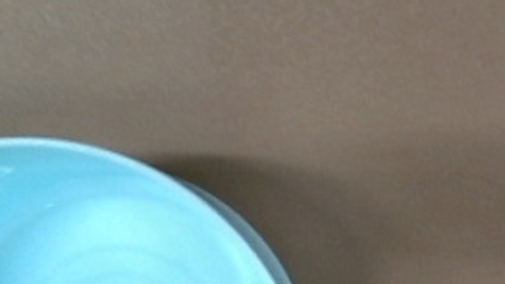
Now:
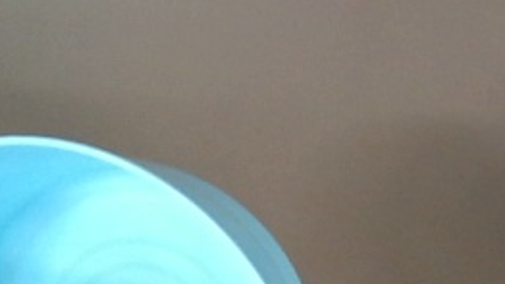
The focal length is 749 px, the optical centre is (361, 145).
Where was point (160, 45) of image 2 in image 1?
out of view
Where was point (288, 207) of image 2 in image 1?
out of view
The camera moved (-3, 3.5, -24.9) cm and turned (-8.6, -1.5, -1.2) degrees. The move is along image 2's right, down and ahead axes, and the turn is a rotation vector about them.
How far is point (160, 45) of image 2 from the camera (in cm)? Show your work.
In image 1: out of view, so can't triangulate
Estimated depth ≈ 44.5 cm
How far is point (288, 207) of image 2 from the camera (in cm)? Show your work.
In image 1: out of view, so can't triangulate
Estimated depth ≈ 46.0 cm
